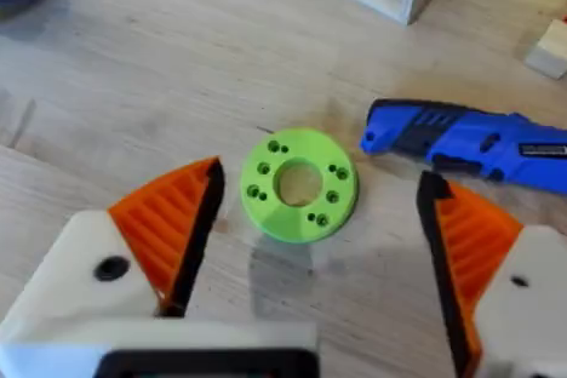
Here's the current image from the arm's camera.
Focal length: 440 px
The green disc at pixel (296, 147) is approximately 0.088 m in width.
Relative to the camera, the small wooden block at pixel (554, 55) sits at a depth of 0.336 m.
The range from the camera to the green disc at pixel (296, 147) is 0.341 m.
